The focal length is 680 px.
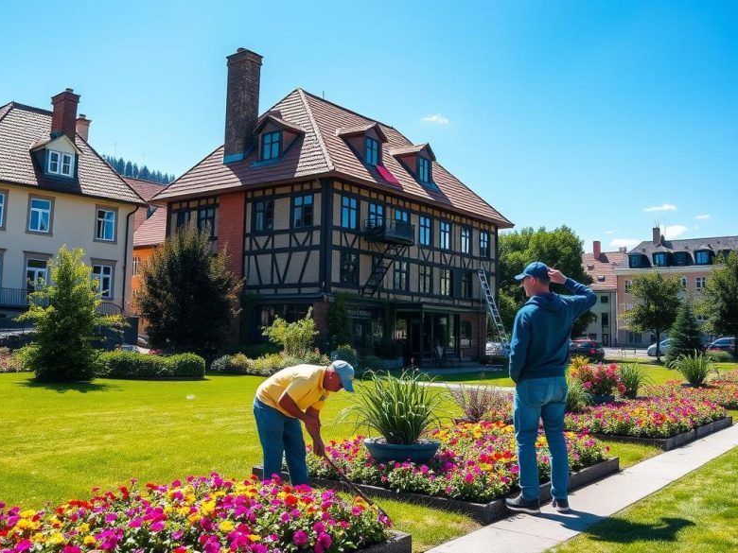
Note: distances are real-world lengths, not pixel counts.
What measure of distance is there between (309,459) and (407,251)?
25670 mm

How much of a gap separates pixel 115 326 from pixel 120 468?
23902 millimetres

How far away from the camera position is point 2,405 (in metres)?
13.2

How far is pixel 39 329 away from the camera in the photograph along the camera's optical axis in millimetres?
18129

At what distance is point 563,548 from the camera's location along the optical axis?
524cm

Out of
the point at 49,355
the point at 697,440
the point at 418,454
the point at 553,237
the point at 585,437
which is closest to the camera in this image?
the point at 418,454

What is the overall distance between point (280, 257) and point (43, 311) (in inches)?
518

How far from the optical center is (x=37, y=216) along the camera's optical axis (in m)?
30.7

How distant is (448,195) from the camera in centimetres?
3606

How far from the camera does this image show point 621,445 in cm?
995

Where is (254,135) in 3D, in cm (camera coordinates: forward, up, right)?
(3243, 673, -549)

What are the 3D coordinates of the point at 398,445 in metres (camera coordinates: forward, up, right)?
(7.13, -1.77, 0.31)

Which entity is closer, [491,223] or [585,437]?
[585,437]

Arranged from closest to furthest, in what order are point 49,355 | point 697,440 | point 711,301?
point 697,440, point 49,355, point 711,301

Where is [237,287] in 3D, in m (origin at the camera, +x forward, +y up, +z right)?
(27.26, -0.45, -5.30)

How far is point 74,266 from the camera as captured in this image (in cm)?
1842

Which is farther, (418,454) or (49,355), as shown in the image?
(49,355)

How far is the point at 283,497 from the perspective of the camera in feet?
16.0

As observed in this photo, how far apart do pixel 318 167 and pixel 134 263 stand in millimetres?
18875

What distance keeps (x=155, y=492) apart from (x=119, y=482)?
2381 mm

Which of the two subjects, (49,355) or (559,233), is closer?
(49,355)

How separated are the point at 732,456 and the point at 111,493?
7.98m

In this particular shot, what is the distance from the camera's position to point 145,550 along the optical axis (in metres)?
4.08
